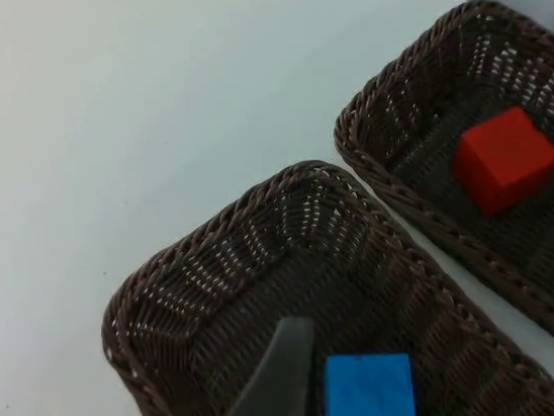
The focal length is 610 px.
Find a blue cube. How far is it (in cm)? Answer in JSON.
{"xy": [369, 386], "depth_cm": 35.8}
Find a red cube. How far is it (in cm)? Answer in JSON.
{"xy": [506, 157], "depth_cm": 42.3}
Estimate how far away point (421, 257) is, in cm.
39.6
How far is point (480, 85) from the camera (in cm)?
51.3
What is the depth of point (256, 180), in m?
0.493
